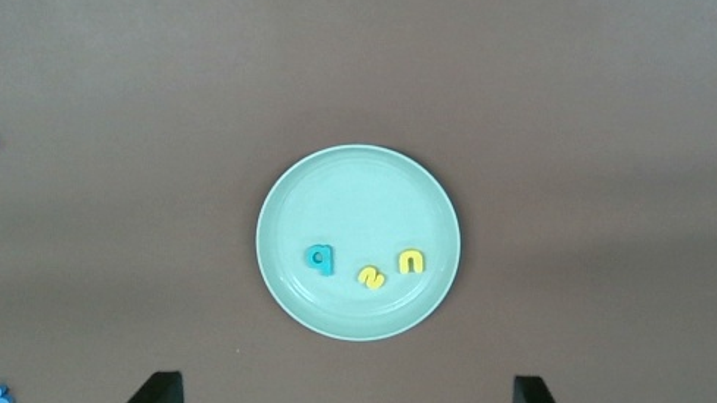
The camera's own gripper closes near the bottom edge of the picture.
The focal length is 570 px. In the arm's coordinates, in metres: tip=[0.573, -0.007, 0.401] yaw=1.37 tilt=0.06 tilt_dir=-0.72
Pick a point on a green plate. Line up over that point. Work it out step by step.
Green plate: at (345, 197)
Going straight down, the gripper lands at: (386, 177)
Gap right in the image ≈ -0.041 m
Gap up in the image ≈ -0.020 m
Image right, in the arm's axes = (cos(yaw), sin(yaw)) = (cos(1.37), sin(1.37)) = (0.199, 0.980)
Image up, in the arm's axes = (-sin(yaw), cos(yaw)) = (-0.980, 0.199)
Move = gap right * image right + gap up * image up = -0.041 * (0.199, 0.980) + (-0.020) * (-0.980, 0.199) = (0.011, -0.044) m
Goal = tip + move = (0.573, -0.007) + (0.011, -0.044) = (0.584, -0.051) m
Distance to move = sqrt(0.011^2 + (-0.044)^2) = 0.045 m
Lined up before the move (within 0.02 m)? 0.045 >= 0.02, so no
